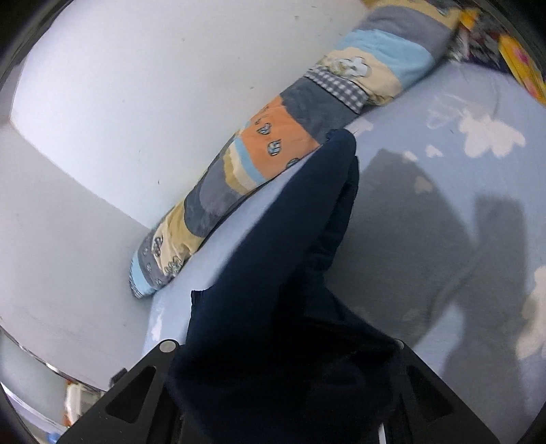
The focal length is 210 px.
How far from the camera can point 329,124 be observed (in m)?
0.44

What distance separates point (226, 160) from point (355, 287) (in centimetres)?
48.9

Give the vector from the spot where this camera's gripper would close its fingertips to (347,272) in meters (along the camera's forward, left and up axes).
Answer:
(0.135, -0.092, -0.016)

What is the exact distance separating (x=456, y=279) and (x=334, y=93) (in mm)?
438

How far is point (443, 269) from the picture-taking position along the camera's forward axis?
17.3 centimetres

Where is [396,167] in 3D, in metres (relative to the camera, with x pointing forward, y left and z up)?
(0.288, -0.189, 0.103)

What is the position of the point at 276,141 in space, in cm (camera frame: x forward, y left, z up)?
(48.9, 0.2, 22.5)

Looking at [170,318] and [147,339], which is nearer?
[170,318]

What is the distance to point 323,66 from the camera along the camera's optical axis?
411mm

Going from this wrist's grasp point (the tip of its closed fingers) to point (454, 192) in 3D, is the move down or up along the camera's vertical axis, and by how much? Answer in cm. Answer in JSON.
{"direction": "up", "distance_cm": 8.7}

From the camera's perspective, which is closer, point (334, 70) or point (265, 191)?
point (334, 70)

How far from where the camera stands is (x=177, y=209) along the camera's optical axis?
69.4 cm

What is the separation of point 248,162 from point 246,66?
61.7 cm

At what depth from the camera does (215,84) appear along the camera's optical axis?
773 mm

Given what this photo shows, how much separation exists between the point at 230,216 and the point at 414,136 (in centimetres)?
54.2

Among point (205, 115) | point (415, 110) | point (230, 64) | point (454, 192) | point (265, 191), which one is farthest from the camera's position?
point (205, 115)

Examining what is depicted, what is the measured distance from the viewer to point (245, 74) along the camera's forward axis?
2.508 feet

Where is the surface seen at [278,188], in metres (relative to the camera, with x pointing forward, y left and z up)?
(0.522, -0.004, 0.110)

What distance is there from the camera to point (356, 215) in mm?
299

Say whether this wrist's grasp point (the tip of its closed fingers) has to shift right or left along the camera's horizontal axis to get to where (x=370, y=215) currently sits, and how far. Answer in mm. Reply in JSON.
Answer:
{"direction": "right", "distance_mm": 133}

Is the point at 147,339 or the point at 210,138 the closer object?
the point at 147,339

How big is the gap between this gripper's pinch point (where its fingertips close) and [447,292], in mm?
178

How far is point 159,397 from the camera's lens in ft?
0.13

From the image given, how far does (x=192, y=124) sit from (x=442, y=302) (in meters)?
1.11

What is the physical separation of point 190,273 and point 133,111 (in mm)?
864

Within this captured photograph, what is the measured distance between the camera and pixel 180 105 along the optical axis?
2.641 ft

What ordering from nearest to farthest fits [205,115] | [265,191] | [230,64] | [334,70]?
[334,70]
[265,191]
[230,64]
[205,115]
